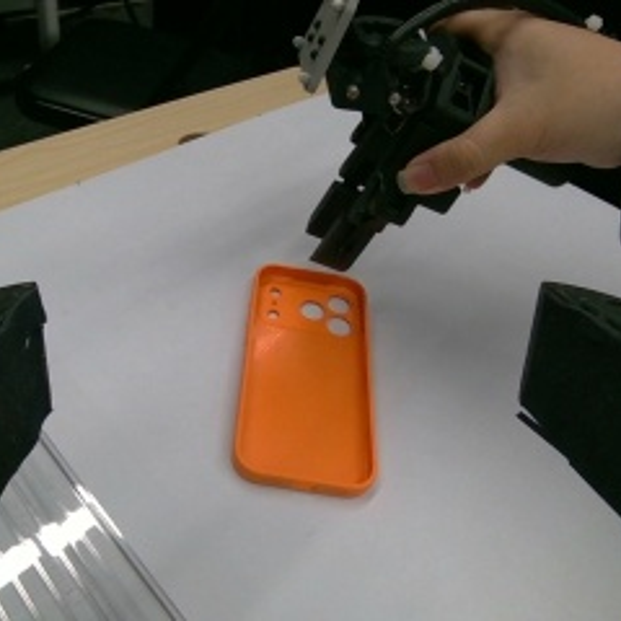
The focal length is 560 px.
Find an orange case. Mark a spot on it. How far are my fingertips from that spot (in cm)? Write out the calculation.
Where the fingertips would meet: at (298, 348), depth: about 11.4 cm
Orange case: at (306, 438), depth: about 30.4 cm
Ahead = object depth - fingertip depth = 30.4 - 11.4 = 19.0 cm
Right of the fingertips: about 2.1 cm
Down from the fingertips: about 6.1 cm
Total distance = sqrt(ahead^2 + right^2 + down^2) = sqrt(19.0^2 + 2.1^2 + 6.1^2) = 20.1 cm
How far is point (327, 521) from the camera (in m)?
0.275
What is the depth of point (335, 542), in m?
0.268
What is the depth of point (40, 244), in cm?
37.8
